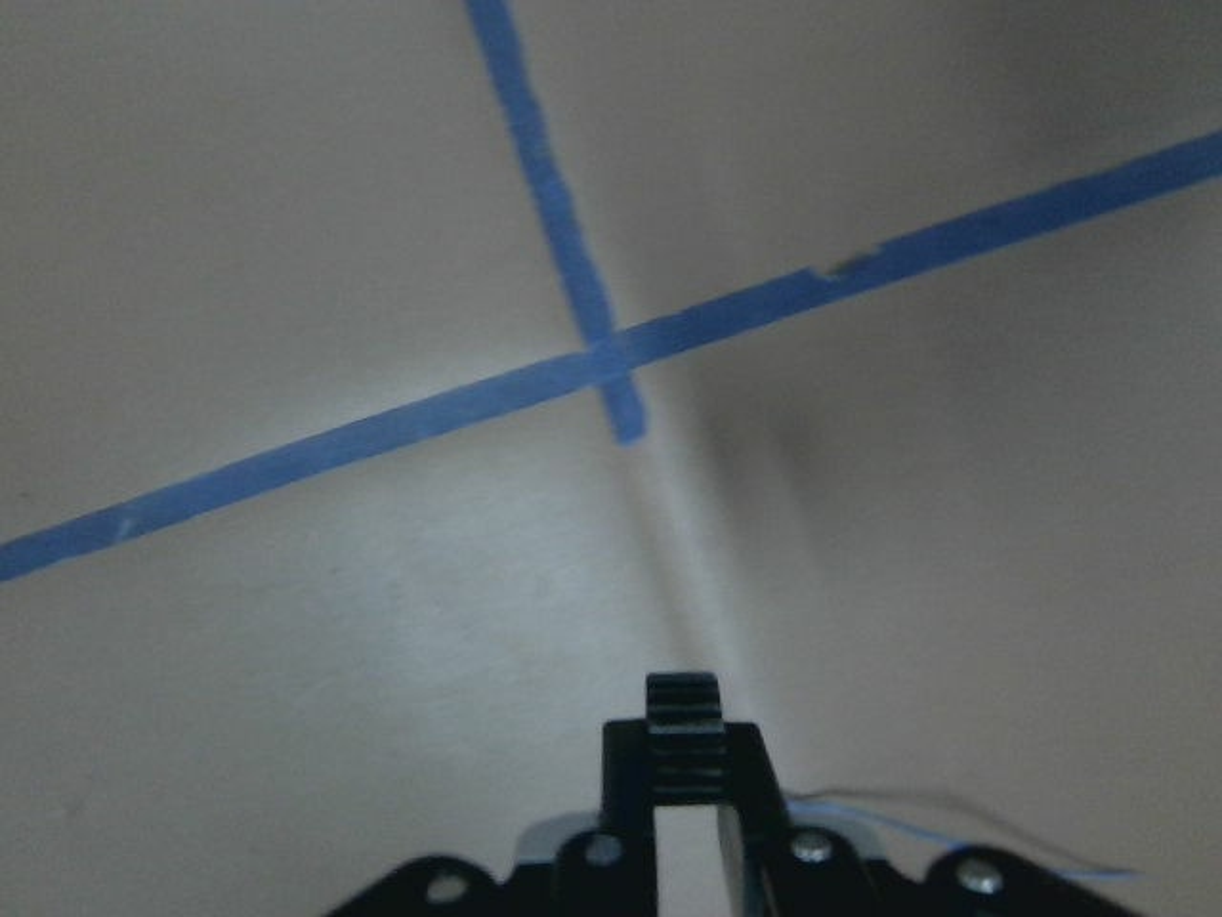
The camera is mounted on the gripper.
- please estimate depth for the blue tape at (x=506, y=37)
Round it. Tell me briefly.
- Approximately 22 cm.
